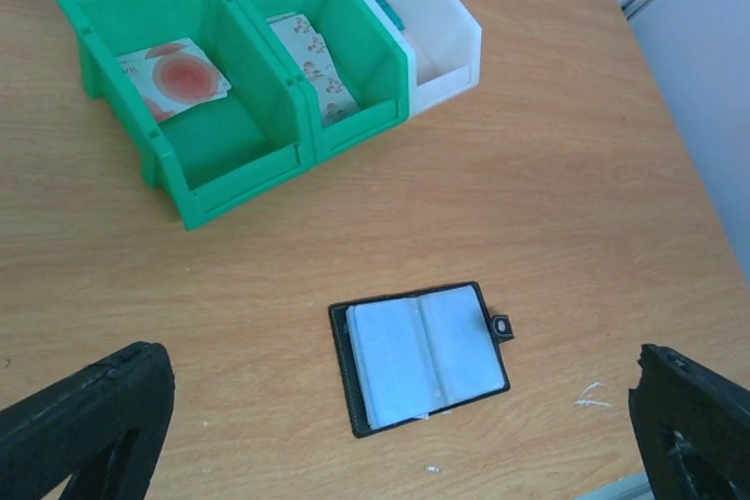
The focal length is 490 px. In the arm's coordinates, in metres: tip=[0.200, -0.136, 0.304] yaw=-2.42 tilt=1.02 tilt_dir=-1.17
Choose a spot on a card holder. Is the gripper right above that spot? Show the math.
Card holder: pixel (440, 364)
Where the gripper would land: (201, 431)
Gap right in the picture ≈ 0.185 m
Gap up in the picture ≈ 0.059 m
Picture right, in the arm's axes = (cos(yaw), sin(yaw)) = (cos(-2.42), sin(-2.42)) = (-0.751, -0.661)
Picture up, in the arm's axes = (-sin(yaw), cos(yaw)) = (0.661, -0.751)
Move = gap right * picture right + gap up * picture up = 0.185 * (-0.751, -0.661) + 0.059 * (0.661, -0.751) = (-0.100, -0.167) m
New position = tip + move = (0.200, -0.136) + (-0.100, -0.167) = (0.100, -0.303) m
Distance to move = sqrt((-0.100)^2 + (-0.167)^2) = 0.195 m
Lined up (within 0.02 m)? 0.195 >= 0.02, so no
